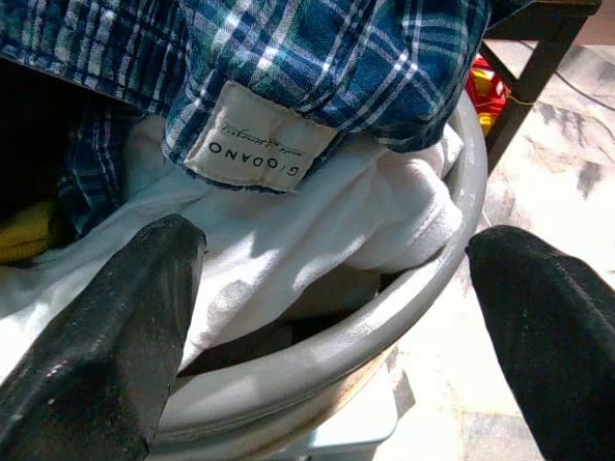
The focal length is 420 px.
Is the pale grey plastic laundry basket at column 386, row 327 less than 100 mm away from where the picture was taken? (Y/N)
N
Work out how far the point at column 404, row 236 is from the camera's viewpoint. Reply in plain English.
The depth at the point at column 404, row 236 is 162 mm.
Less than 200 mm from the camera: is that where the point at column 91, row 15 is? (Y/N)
Y
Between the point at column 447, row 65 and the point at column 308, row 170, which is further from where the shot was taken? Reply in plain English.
Of the point at column 308, row 170 and the point at column 447, row 65, the one farther from the camera is the point at column 308, row 170.
